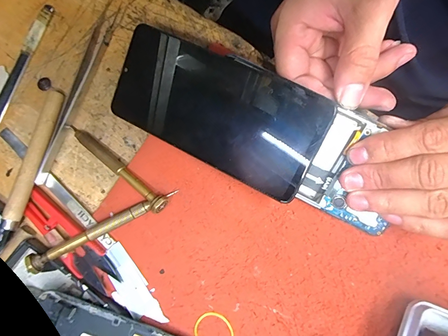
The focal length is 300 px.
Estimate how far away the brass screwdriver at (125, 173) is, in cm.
22.7
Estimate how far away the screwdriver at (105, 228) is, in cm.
21.7
